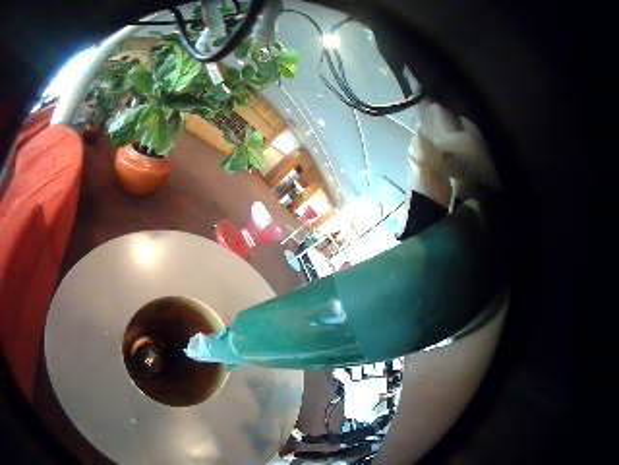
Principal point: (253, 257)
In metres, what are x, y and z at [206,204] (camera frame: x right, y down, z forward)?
(-0.795, -0.908, 2.321)

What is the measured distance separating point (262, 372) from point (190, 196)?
96.15 inches

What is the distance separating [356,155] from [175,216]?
476.9 centimetres

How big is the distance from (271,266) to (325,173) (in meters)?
5.323

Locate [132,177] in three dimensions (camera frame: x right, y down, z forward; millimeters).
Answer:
(-1139, -763, 998)

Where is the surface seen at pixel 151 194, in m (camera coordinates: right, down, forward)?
(-1.296, -0.810, 1.535)

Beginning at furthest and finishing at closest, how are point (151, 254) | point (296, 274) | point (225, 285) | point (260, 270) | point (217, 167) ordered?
1. point (217, 167)
2. point (296, 274)
3. point (260, 270)
4. point (225, 285)
5. point (151, 254)

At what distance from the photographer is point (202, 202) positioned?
89.99 inches

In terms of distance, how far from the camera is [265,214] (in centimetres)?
141.6

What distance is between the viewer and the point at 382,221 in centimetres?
317.1

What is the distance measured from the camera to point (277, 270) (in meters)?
2.636

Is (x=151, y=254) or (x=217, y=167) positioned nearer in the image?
(x=151, y=254)

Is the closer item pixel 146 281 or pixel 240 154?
pixel 146 281

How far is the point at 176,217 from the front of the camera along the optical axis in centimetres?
166.9

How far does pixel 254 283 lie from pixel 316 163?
6743 mm

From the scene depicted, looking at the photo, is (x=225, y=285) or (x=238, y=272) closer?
(x=225, y=285)

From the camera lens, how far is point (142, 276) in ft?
1.132

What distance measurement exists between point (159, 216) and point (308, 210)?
3146 millimetres

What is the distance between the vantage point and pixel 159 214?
1489mm

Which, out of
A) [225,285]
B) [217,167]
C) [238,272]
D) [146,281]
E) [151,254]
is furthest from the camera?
[217,167]

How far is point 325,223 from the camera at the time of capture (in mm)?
5541

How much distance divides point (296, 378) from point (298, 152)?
730.5 cm

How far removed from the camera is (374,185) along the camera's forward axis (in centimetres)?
317.2
